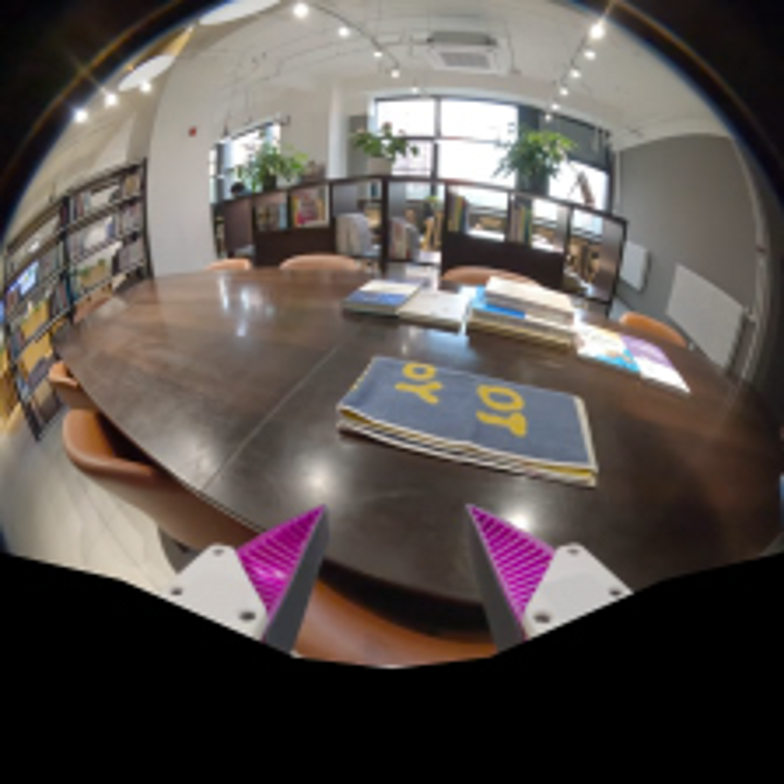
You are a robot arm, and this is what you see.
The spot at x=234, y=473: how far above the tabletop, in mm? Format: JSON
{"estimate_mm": 0}

